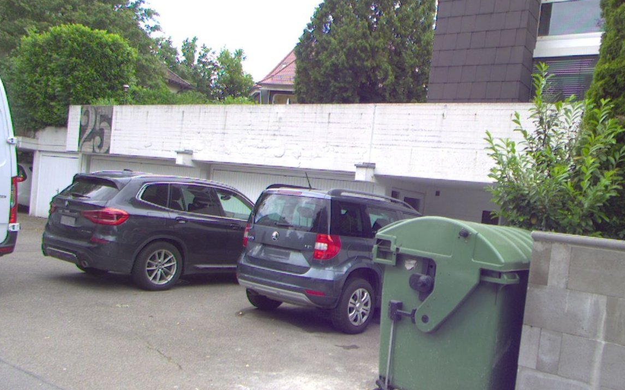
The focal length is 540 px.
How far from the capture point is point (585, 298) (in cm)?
290

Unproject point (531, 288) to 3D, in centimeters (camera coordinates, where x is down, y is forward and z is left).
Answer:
(54, 310, -133)

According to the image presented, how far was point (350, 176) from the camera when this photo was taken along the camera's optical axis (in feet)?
38.0

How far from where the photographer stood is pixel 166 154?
1457 cm

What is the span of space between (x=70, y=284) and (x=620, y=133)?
736 cm

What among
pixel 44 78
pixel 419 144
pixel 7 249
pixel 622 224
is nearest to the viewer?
pixel 622 224

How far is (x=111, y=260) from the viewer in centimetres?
772

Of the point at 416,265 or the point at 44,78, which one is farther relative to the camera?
the point at 44,78

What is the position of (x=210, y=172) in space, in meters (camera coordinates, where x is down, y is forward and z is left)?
(-0.53, 14.40, 2.53)

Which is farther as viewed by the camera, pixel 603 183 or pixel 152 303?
pixel 152 303

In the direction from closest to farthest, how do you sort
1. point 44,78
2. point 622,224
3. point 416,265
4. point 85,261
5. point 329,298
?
point 416,265 → point 622,224 → point 329,298 → point 85,261 → point 44,78

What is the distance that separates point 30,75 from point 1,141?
45.1 feet

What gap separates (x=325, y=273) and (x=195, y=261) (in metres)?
3.13

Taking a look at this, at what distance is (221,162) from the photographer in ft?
43.4

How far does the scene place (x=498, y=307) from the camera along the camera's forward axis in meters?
3.24

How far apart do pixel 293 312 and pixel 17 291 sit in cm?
341

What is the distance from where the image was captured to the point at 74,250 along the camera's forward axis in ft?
25.8

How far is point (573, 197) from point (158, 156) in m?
12.0

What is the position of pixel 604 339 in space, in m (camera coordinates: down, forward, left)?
(0.79, 2.83, -1.66)

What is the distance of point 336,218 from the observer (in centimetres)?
629

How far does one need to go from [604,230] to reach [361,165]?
6157 mm

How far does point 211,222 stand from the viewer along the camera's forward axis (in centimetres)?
884
